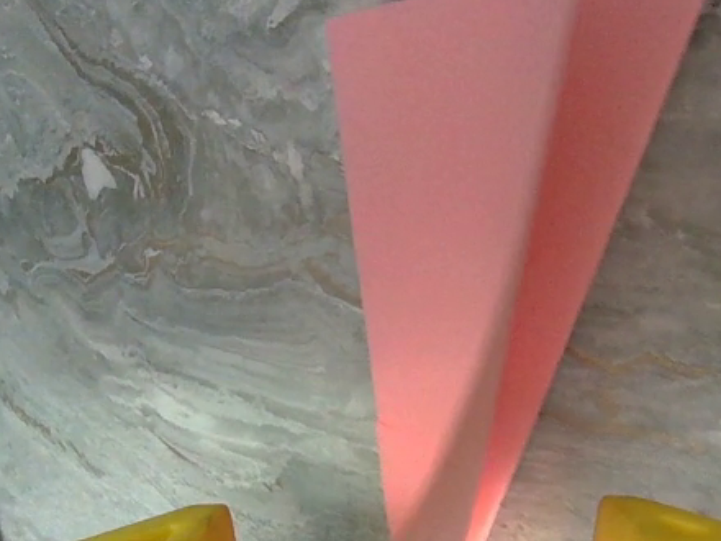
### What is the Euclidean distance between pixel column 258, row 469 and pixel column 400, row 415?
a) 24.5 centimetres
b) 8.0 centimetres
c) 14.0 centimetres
b

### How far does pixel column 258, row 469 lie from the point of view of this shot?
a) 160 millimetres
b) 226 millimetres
b

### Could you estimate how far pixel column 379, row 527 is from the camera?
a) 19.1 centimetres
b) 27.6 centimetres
a

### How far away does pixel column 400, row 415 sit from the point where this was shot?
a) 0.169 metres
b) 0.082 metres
a

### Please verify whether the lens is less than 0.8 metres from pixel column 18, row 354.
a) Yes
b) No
a

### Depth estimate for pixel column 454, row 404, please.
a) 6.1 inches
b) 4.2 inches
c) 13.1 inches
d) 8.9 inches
a

